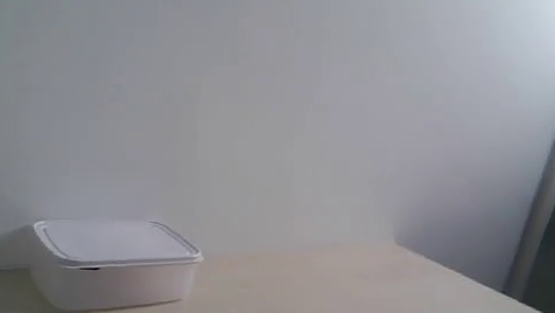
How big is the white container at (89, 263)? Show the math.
True span ≈ 19.1 cm
Opposite edges: (30, 265), (195, 265)
Span in pixels = 195 - 30 = 165 px
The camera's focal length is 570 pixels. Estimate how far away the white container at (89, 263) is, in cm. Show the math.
Depth = focal length * true span / span in pixels = 570 * 19.1 / 165 = 66.0 cm
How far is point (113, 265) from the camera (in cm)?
63.4
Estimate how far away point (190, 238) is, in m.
0.85
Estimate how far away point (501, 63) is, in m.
1.18
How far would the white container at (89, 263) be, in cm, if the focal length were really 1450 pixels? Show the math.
Depth = focal length * true span / span in pixels = 1450 * 19.1 / 165 = 167.8 cm
